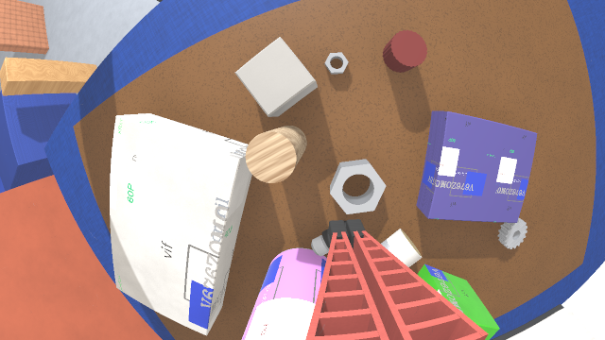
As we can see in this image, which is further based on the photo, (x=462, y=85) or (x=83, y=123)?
(x=83, y=123)

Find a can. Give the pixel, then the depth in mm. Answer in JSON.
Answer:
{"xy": [286, 297], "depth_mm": 160}

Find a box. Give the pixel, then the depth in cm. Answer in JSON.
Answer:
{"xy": [475, 169], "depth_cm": 16.9}

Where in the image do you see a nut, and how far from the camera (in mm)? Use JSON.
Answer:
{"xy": [360, 200], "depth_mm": 204}

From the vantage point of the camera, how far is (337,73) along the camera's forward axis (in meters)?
0.191

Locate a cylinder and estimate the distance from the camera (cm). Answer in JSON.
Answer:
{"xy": [275, 153], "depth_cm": 13.9}

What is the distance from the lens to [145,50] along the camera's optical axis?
0.671ft

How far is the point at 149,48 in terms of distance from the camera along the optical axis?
20.4 centimetres

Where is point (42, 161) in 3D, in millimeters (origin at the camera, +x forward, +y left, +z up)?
(718, 1171, 40)

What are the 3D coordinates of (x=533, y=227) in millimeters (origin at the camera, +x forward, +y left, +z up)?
(204, -267, -66)

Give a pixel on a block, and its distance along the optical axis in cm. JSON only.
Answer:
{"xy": [276, 78], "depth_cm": 16.2}

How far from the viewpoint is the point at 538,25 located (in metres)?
0.156

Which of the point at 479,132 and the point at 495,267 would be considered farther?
the point at 495,267

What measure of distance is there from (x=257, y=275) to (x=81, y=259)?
41.2 cm

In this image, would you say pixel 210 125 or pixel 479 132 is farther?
pixel 210 125

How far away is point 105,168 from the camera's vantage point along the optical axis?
0.777 ft

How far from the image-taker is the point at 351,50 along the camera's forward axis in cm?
18.9

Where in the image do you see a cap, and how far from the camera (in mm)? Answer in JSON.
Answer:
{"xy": [405, 51], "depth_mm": 158}

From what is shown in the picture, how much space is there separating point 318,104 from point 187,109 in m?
0.118

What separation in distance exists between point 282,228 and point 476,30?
0.260 metres

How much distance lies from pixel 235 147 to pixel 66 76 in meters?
1.234

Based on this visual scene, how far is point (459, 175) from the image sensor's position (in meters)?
0.171

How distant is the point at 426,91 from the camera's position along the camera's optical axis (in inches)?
7.47
